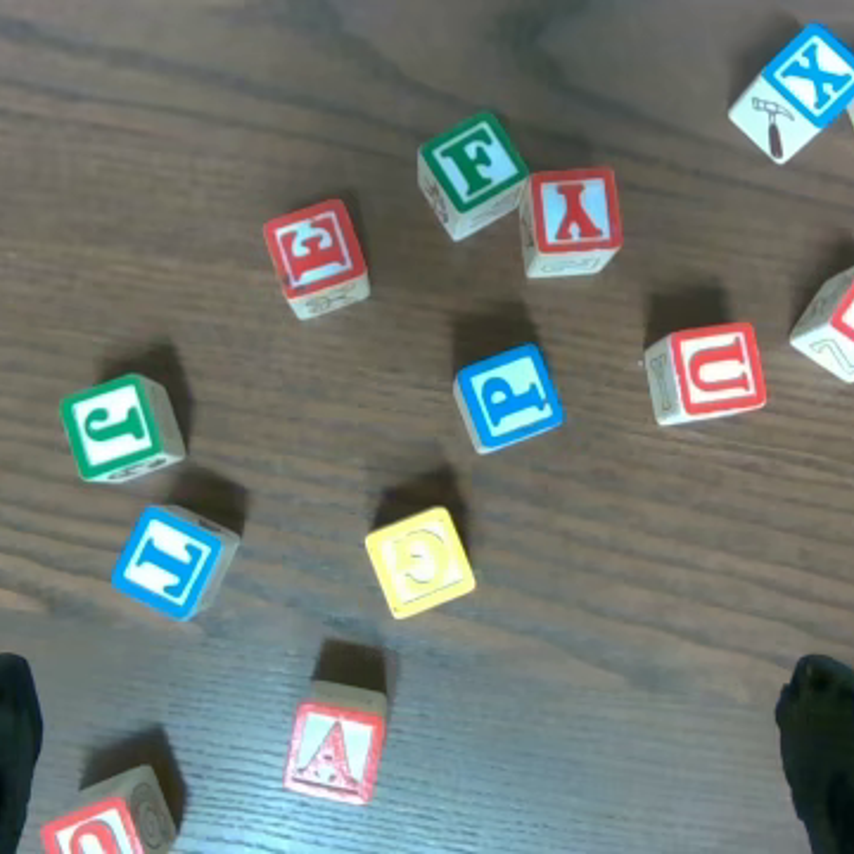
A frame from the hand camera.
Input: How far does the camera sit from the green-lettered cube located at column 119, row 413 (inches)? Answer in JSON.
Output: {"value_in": 10.5}
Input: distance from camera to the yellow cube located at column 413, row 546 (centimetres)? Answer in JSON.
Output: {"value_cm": 26.2}
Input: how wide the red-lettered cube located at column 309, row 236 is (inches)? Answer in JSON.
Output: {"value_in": 1.1}
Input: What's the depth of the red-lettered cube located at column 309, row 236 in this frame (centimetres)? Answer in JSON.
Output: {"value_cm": 27.2}
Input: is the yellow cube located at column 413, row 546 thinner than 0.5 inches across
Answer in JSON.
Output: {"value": false}
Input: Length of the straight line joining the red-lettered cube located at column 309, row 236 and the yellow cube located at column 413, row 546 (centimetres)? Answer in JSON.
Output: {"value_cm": 11.4}
